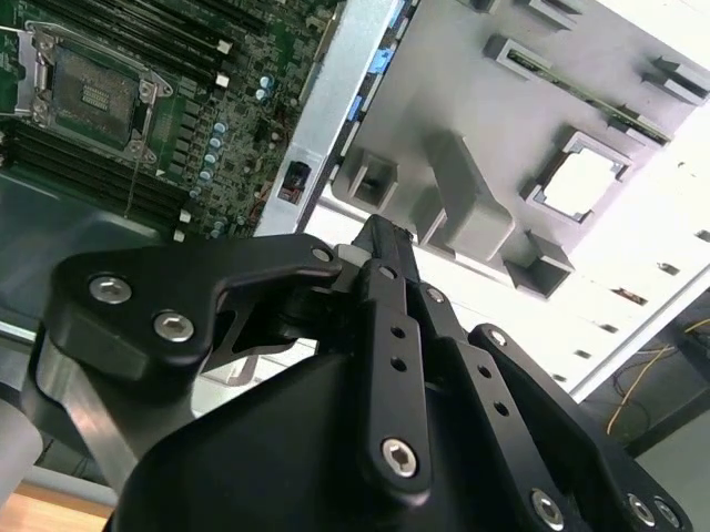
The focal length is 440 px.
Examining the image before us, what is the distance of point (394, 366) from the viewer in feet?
0.280

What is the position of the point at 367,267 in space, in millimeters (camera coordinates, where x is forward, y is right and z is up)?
(120, 4, -1)

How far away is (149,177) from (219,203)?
58 millimetres

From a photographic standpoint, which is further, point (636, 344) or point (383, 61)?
point (636, 344)

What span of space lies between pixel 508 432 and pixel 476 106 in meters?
0.298

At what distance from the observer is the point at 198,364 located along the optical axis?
0.069 m

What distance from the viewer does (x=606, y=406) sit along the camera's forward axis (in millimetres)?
1684

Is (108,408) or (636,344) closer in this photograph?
(108,408)

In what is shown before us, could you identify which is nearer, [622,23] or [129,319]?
[129,319]

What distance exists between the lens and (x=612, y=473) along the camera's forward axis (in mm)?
82

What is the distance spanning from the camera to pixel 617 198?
0.364 m

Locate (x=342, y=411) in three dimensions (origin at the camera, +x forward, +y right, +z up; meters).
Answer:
(0.076, -0.002, -0.026)

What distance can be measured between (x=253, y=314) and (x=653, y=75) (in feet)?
1.117

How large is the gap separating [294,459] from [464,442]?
3.3 cm

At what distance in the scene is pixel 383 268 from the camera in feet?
0.403

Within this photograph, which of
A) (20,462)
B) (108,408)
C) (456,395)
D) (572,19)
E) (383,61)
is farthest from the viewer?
(20,462)

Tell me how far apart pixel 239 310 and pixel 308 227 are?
0.988 ft

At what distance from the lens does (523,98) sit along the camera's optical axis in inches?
12.72

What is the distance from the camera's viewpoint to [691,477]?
161.1cm

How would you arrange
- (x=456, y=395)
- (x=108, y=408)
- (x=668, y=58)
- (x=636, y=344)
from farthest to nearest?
(x=636, y=344) > (x=668, y=58) > (x=456, y=395) > (x=108, y=408)

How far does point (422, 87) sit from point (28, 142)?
12.07 inches

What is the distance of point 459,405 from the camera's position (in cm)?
8.7

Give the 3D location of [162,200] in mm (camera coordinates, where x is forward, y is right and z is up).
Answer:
(363, -158, 53)
